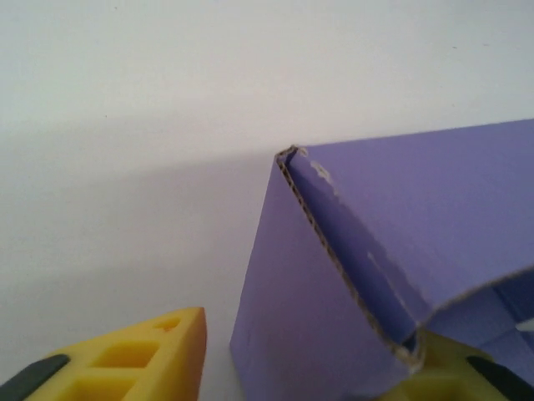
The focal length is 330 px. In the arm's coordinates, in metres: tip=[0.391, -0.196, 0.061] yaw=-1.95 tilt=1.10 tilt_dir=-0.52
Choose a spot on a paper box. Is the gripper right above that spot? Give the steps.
Paper box: at (300, 335)
Spot straight below the gripper: (270, 322)
Error right in the picture ≈ 0.001 m
Error up in the picture ≈ -0.008 m
Picture right, in the arm's axes = (cos(yaw), sin(yaw)) = (cos(-1.95), sin(-1.95)) = (-0.370, -0.929)
Picture up, in the arm's axes = (-sin(yaw), cos(yaw)) = (0.929, -0.370)
Move = error right × picture right + error up × picture up = 0.001 × (-0.370, -0.929) + (-0.008) × (0.929, -0.370) = (-0.008, 0.002) m
Target = tip + move = (0.391, -0.196) + (-0.008, 0.002) = (0.383, -0.194) m
Length of the move = √((-0.008)² + 0.002²) = 0.008 m
Lined up (within 0.02 m)? 0.008 < 0.02, so yes
